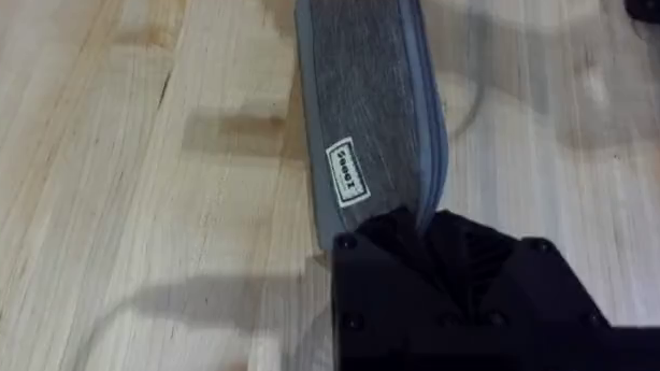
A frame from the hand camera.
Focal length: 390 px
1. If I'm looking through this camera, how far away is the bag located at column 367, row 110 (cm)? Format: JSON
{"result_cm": 21.7}
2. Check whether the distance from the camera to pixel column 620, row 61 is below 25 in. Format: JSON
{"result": true}
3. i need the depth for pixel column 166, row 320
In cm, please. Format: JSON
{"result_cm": 23.2}
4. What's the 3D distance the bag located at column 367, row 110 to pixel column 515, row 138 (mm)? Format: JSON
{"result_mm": 149}
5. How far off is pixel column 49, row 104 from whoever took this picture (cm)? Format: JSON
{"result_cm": 26.8}
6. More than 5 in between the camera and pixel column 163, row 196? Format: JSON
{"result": true}
